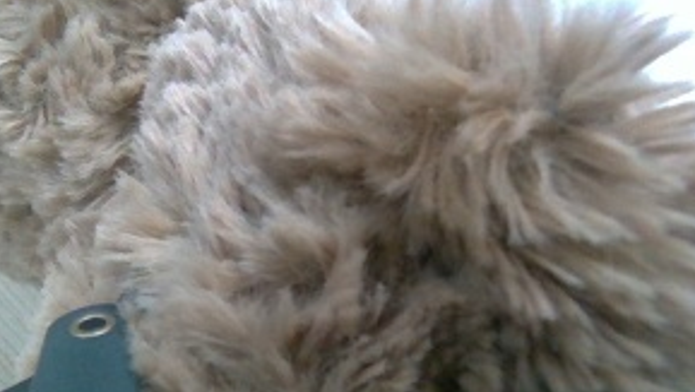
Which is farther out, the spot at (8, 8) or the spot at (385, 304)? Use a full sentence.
Measured from the camera, the farther of the spot at (8, 8) and the spot at (385, 304) is the spot at (8, 8).
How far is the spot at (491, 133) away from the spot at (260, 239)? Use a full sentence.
The 3D distance between the spot at (491, 133) and the spot at (260, 239) comes to 3 cm.
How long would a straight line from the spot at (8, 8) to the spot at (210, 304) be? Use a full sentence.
The spot at (8, 8) and the spot at (210, 304) are 13 cm apart.
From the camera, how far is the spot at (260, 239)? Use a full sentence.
Looking through the camera, the spot at (260, 239) is about 7 cm away.
